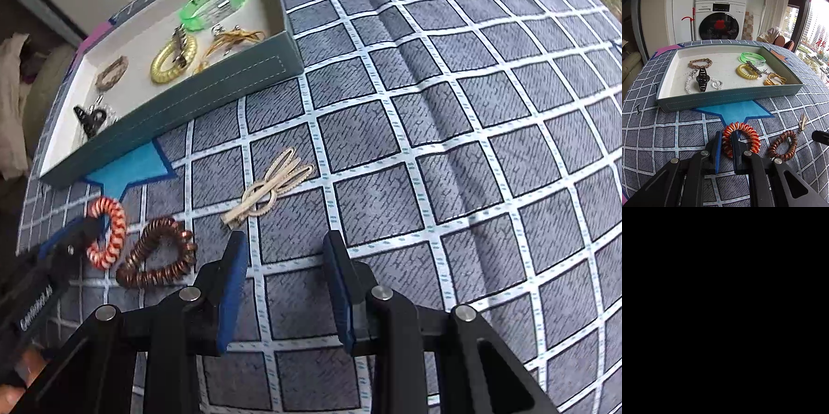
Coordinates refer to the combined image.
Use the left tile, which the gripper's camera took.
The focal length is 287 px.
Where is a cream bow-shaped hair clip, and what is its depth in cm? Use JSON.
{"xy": [272, 188], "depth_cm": 15.3}
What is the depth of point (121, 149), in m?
0.21
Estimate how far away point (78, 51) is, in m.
0.45
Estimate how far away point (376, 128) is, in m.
0.14
